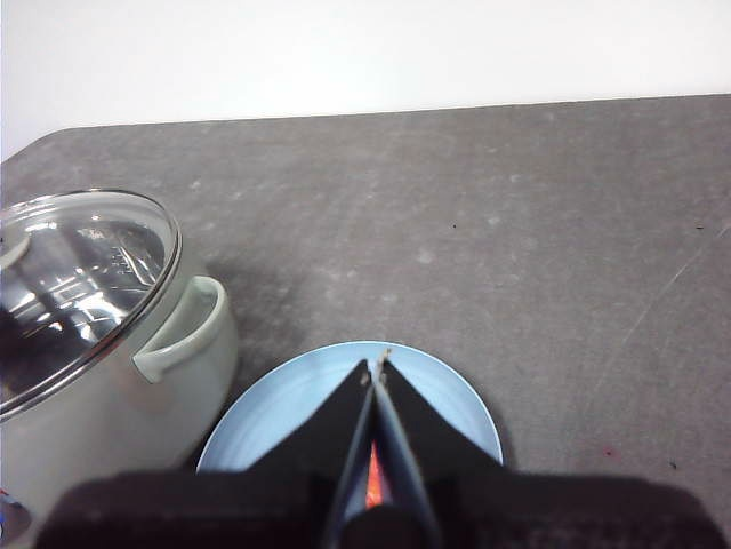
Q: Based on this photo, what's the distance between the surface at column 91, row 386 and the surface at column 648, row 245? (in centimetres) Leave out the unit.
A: 45
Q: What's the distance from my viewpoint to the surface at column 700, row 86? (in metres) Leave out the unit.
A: 0.66
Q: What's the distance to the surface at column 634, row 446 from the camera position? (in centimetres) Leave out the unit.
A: 33
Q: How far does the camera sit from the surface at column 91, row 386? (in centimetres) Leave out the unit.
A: 28
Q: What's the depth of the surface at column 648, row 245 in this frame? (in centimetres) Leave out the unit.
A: 47
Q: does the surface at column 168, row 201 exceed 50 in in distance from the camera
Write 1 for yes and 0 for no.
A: 0
